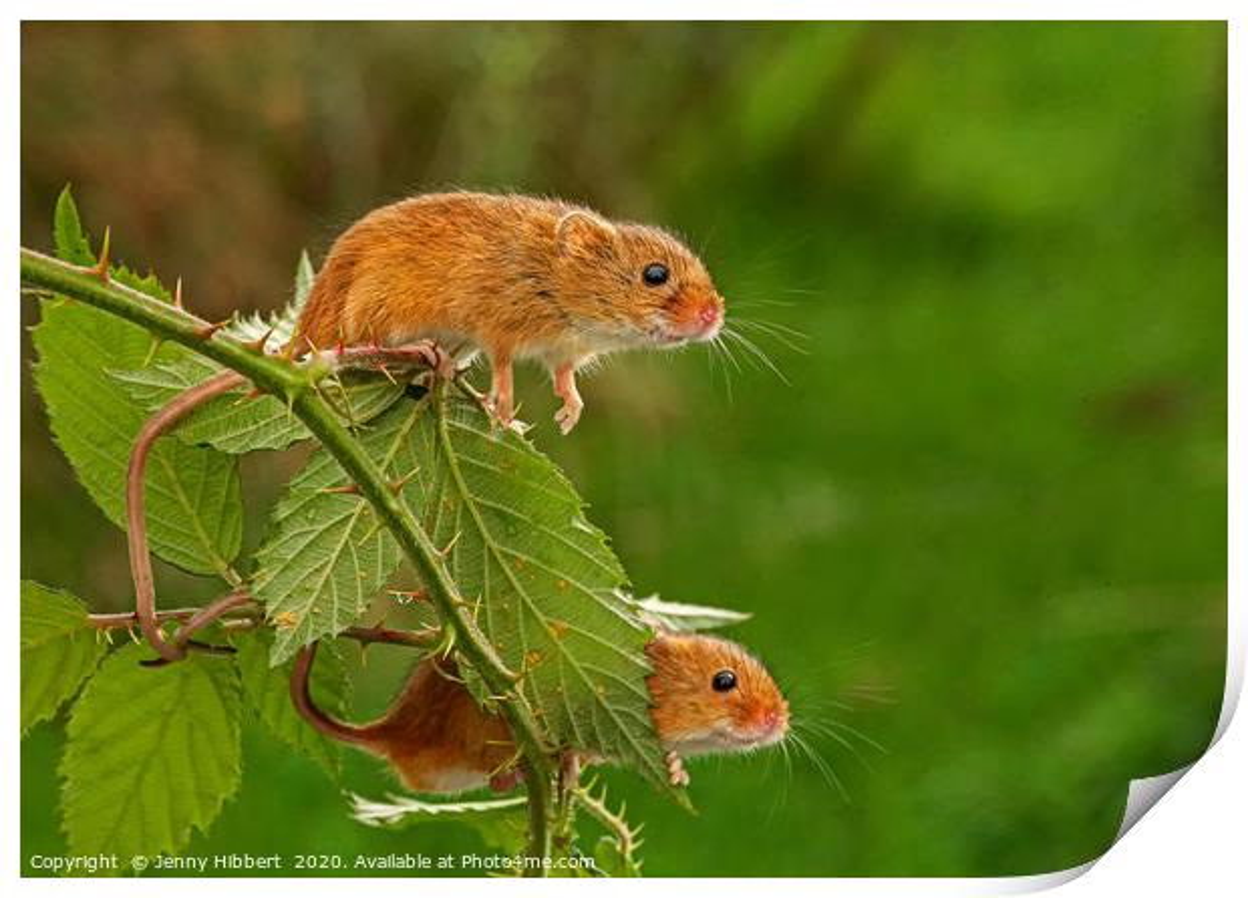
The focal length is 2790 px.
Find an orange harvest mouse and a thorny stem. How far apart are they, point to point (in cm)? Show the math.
Orange harvest mouse: pixel (484, 743), depth ≈ 39.1 cm
Thorny stem: pixel (359, 472), depth ≈ 34.7 cm
Difference across the image ≈ 4.1 cm
Depth difference = 39.1 - 34.7 = 4.4 cm
Distance = √(difference across the image² + depth difference²) = √(4.1² + 4.4²) = 6.0 cm
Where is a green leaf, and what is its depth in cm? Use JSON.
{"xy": [488, 566], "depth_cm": 36.9}
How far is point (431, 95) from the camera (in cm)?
53.7
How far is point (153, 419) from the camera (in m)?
0.360
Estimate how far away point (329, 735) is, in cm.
38.5
